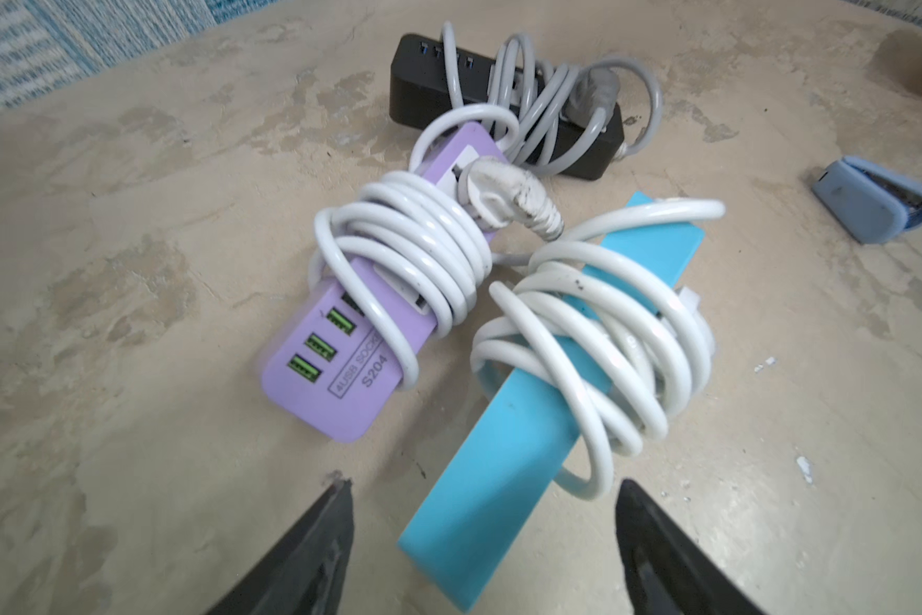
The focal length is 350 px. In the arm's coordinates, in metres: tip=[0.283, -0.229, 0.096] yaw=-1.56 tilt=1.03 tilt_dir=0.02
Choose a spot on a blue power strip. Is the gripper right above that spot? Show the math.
Blue power strip: at (505, 425)
Where the gripper would land: (487, 499)
Error right in the picture ≈ 0.006 m
Error up in the picture ≈ 0.021 m
Picture right, in the arm's axes = (cos(yaw), sin(yaw)) = (cos(-1.56), sin(-1.56)) = (0.011, -1.000)
Picture up, in the arm's axes = (-sin(yaw), cos(yaw)) = (1.000, 0.011)
Move = error right × picture right + error up × picture up = 0.006 × (0.011, -1.000) + 0.021 × (1.000, 0.011) = (0.021, -0.006) m
Target = tip + move = (0.283, -0.229) + (0.021, -0.006) = (0.304, -0.235) m
Distance to move = √(0.021² + (-0.006)²) = 0.022 m
Lined up (within 0.02 m)? 0.022 ≥ 0.02, so no
